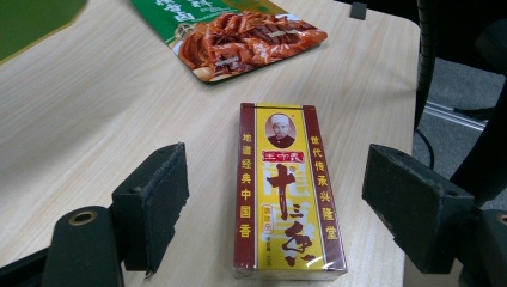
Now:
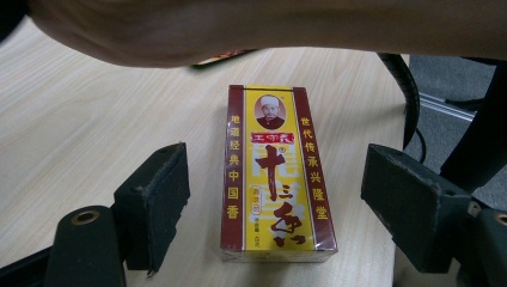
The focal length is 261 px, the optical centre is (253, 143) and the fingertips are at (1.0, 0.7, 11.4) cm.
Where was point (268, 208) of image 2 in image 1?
[279, 227]
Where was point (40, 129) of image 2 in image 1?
[59, 144]
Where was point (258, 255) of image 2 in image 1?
[270, 273]
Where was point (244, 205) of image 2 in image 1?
[256, 224]
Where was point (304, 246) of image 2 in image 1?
[314, 266]
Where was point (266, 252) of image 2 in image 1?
[277, 271]
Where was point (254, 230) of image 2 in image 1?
[265, 249]
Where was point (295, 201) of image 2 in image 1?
[306, 220]
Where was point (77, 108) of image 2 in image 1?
[94, 123]
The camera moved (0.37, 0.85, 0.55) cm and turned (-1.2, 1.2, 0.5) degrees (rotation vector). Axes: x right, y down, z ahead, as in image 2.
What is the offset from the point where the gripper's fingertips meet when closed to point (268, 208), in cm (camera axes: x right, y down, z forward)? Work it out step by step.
Match in image 1: (279, 227)
Lens distortion: small
Corrected for the turn = (279, 227) rotated by (1.2, -1.2, -0.5) degrees = (274, 221)
Disparity in y = 221 - 208 = 13 px
Pixels from centre = 221 - 143 = 78 px
Depth = (focal length * move down - pixels from centre * move ahead) / disparity = (261 * 0.85 - 78 * 0.55) / 13 = (221.85 - 42.9) / 13 = 178.95 / 13 = 13.8 cm
Right of the camera = (x - centre x) * depth / focal length = (268 - 253) * 13.8 / 261 = 0.8 cm
Down from the camera = (y - centre y) * depth / focal length = (208 - 143) * 13.8 / 261 = 3.4 cm
From the fingertips = (right, down, depth) - fingertips = (0.8, 3.4, 13.8) - (1.0, 0.7, 11.4) = (-0.2, 2.7, 2.4) cm
Between the fingers? no
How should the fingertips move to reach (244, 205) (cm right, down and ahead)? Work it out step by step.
Match in image 1: (256, 224)
Lens distortion: small
Corrected for the turn = (256, 224) rotated by (1.2, -1.2, -0.5) degrees = (251, 218)
Disparity in y = 218 - 205 = 13 px
Pixels from centre = 218 - 143 = 75 px
Depth = (focal length * move down - pixels from centre * move ahead) / disparity = (261 * 0.85 - 75 * 0.55) / 13 = (221.85 - 41.25) / 13 = 180.6 / 13 = 13.9 cm
Right of the camera = (x - centre x) * depth / focal length = (244 - 253) * 13.9 / 261 = -0.5 cm
Down from the camera = (y - centre y) * depth / focal length = (205 - 143) * 13.9 / 261 = 3.3 cm
From the fingertips = (right, down, depth) - fingertips = (-0.5, 3.3, 13.9) - (1.0, 0.7, 11.4) = (-1.5, 2.6, 2.5) cm
Between the fingers? no
